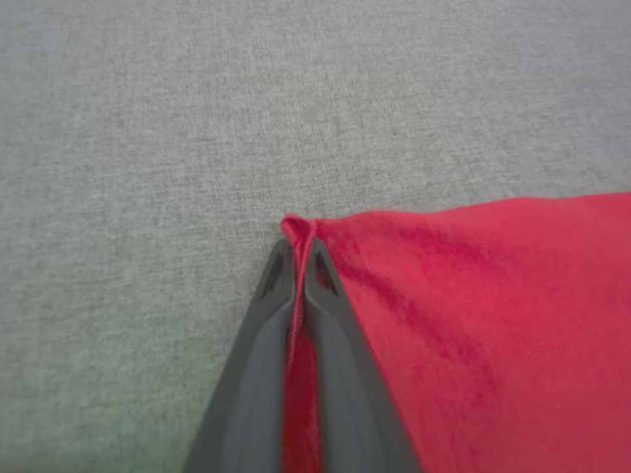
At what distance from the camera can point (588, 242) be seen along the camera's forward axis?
103 mm

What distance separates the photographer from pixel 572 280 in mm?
99

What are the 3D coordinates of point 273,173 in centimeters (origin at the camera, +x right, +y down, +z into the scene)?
(-1.4, -2.1, 10.5)

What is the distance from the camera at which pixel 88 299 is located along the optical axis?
8.9 cm

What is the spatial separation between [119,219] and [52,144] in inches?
1.55

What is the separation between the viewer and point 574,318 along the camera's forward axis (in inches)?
3.73

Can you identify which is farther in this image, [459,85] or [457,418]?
[459,85]

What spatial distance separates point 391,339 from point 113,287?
79 millimetres

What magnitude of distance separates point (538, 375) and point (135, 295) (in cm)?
11.3

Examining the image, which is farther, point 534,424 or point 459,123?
point 459,123

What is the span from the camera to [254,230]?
3.87 inches

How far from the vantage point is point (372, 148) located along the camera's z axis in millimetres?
111

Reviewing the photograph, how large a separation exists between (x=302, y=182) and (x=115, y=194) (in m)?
0.06

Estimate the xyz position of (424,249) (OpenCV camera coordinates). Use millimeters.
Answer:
(33, 4, 99)

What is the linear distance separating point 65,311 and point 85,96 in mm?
78

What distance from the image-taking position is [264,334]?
0.228ft

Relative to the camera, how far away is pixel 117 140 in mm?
106

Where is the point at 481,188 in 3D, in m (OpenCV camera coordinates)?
(0.056, -0.016, 0.109)

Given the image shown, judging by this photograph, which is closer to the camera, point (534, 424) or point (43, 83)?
point (534, 424)

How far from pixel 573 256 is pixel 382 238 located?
0.198 feet

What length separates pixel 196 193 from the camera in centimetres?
10.1
